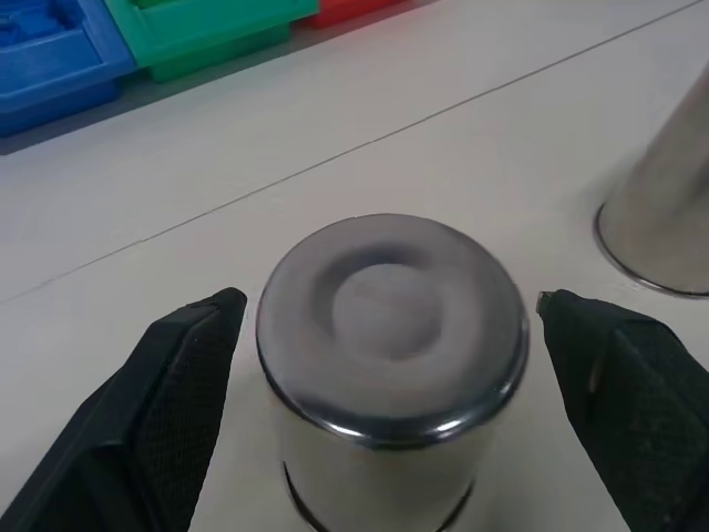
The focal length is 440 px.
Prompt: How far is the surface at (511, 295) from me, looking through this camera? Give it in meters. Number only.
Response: 0.078

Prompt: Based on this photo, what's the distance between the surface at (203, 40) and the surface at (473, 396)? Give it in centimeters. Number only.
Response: 27.1

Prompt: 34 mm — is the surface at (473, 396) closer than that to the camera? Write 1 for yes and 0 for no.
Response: 0

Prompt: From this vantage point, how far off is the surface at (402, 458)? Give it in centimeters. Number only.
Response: 6.9

